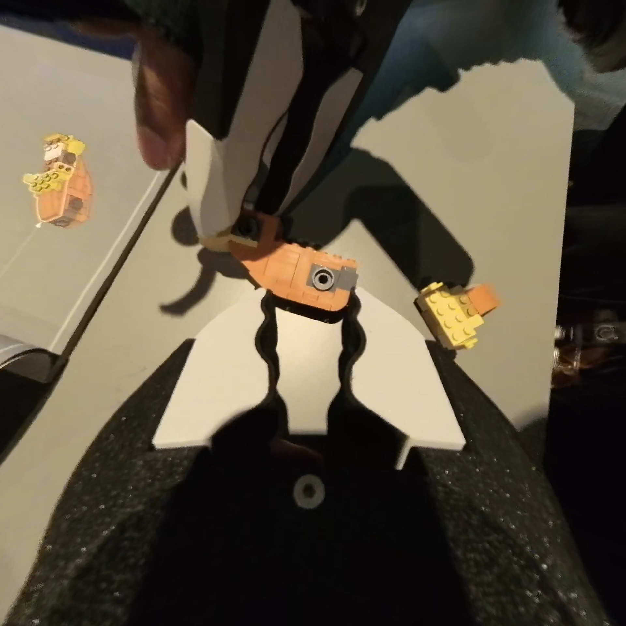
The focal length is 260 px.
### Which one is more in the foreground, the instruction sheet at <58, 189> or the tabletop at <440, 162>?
The instruction sheet.

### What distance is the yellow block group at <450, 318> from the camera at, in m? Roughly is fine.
0.15 m.

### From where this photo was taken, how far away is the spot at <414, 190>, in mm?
186 mm.

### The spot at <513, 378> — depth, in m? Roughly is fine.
0.16 m.

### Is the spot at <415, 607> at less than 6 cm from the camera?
Yes.

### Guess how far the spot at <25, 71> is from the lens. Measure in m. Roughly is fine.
0.19 m.

